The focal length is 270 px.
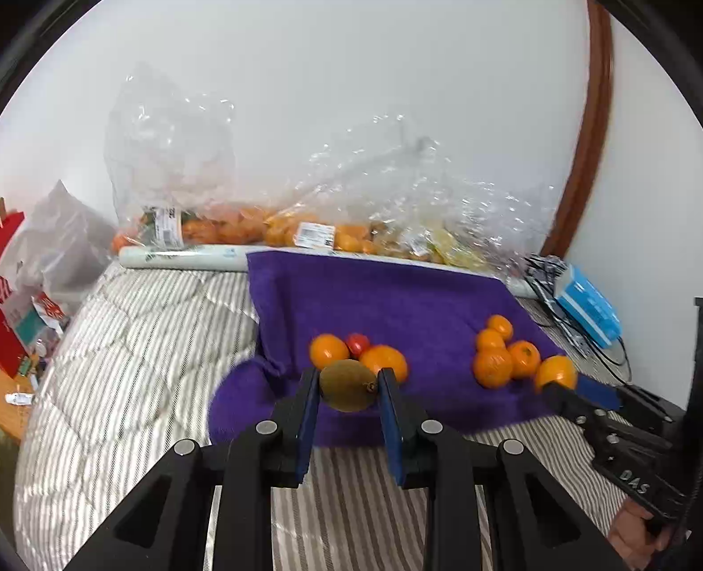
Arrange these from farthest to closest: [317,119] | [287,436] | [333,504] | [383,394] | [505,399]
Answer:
1. [317,119]
2. [505,399]
3. [333,504]
4. [383,394]
5. [287,436]

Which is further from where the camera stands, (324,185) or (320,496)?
(324,185)

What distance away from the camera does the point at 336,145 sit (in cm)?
36.0

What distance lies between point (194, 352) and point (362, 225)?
0.973 feet

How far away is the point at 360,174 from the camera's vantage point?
39.3 cm

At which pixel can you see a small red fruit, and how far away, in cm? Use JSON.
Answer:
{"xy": [358, 343], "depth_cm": 23.3}

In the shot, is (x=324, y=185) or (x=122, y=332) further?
(x=324, y=185)

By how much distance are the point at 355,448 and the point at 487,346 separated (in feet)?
0.585

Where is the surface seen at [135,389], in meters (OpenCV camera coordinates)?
(-0.185, 0.085, 0.166)

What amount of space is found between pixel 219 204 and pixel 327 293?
22.6 cm

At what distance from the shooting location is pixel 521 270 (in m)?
0.422

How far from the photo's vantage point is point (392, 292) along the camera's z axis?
13.44 inches

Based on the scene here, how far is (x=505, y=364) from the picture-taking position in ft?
0.745

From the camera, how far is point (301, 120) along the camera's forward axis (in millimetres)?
369

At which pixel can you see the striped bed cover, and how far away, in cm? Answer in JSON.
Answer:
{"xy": [143, 335], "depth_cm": 21.4}

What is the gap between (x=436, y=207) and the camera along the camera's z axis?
1.385ft

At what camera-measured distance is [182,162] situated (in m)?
0.249

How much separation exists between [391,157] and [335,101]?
0.130 m

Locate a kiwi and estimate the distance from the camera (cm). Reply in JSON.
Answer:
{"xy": [348, 385], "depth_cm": 10.6}

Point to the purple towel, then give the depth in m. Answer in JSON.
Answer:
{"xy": [397, 300], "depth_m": 0.333}

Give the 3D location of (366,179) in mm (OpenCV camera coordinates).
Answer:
(23, -164, 398)
